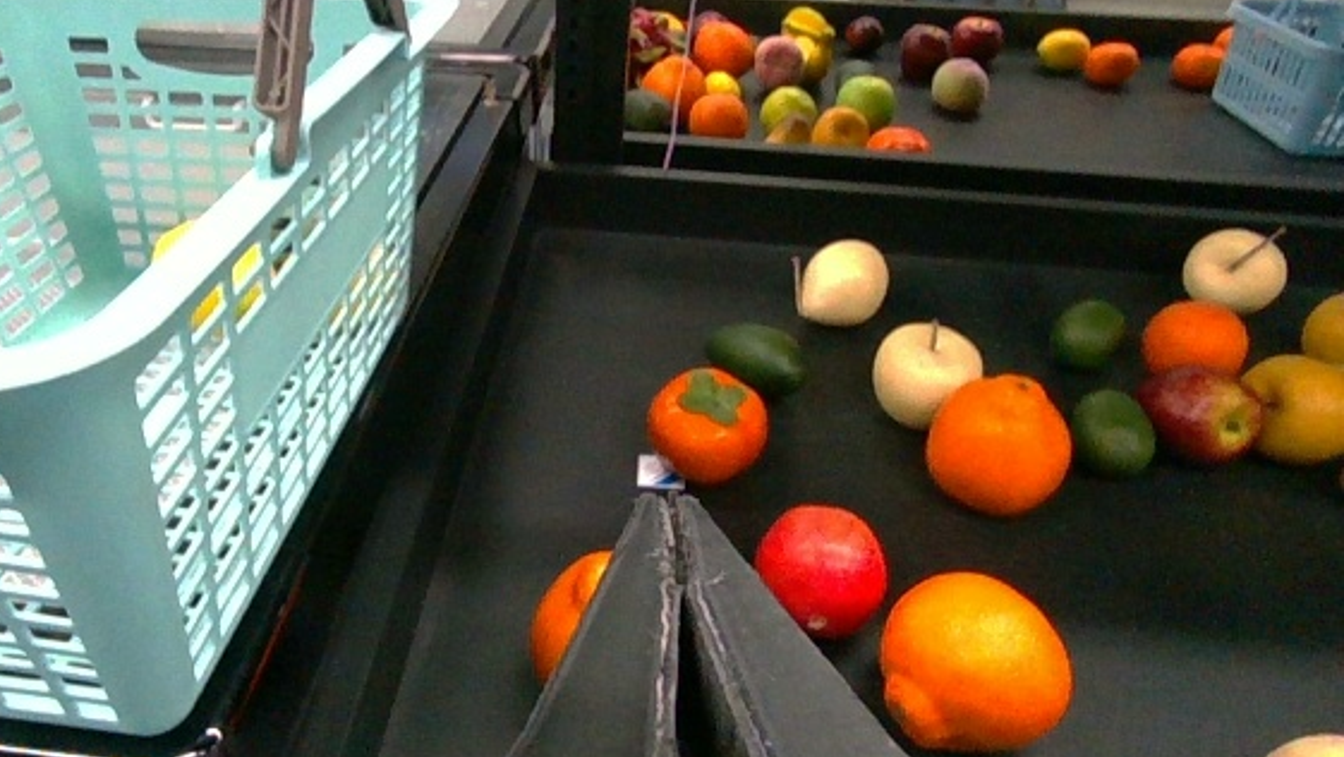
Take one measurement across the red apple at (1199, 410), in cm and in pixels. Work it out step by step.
Physical span ≈ 7.4 cm
Opposite edges: (1199, 367), (1199, 463)
Apparent span = 463 - 367 = 96 px
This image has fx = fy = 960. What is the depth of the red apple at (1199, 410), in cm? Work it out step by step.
Depth = focal length * physical span / apparent span = 960 * 7.4 / 96 = 74.0 cm
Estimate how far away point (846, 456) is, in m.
0.74
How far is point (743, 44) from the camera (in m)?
1.50
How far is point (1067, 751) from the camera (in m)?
0.52
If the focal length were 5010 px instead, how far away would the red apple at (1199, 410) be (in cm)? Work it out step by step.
Depth = focal length * physical span / apparent span = 5010 * 7.4 / 96 = 386.2 cm
